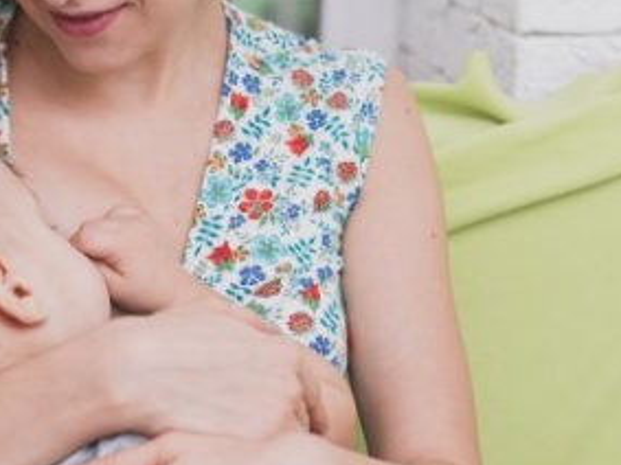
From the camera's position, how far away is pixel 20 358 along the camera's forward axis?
1443 millimetres

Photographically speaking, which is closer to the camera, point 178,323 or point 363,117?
point 178,323

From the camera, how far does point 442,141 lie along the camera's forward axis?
6.76 ft

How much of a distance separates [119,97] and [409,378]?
0.33 metres

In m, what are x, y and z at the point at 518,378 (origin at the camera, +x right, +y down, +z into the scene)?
(0.19, 0.13, 1.97)

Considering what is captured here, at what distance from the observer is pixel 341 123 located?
5.92 ft

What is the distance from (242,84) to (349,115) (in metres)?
0.09

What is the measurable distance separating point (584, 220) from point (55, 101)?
53 centimetres

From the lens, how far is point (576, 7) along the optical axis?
232 cm

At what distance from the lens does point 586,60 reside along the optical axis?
234cm

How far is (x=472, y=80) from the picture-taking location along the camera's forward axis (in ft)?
6.98

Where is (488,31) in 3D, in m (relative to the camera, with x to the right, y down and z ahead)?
(0.19, -0.22, 2.38)

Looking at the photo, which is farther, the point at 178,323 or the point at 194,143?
the point at 194,143

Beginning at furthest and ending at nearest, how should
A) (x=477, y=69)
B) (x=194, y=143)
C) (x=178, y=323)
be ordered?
(x=477, y=69), (x=194, y=143), (x=178, y=323)

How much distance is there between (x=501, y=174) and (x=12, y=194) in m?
0.71

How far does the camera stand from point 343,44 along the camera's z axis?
2669 mm

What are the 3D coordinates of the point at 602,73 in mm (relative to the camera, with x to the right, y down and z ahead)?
(301, -164, 2261)

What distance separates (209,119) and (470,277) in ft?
1.06

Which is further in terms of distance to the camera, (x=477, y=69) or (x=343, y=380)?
(x=477, y=69)

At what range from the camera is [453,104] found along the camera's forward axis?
7.08 feet

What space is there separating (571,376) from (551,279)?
9 cm

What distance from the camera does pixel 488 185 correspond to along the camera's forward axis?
2.01m

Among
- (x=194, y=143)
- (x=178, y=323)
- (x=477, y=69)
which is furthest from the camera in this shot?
(x=477, y=69)
